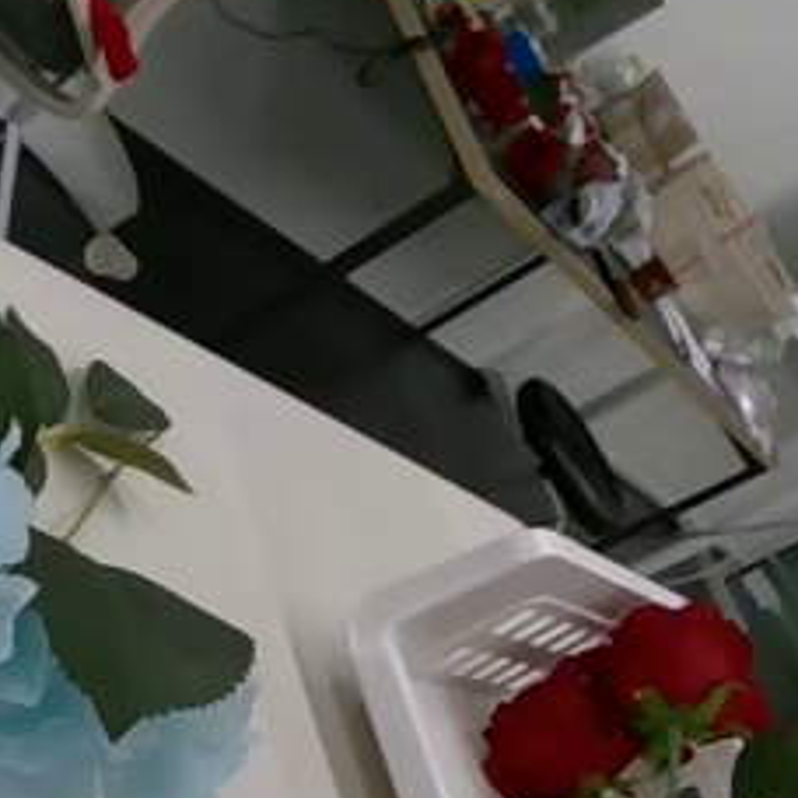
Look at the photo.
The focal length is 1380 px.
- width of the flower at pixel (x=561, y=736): 2.9 inches
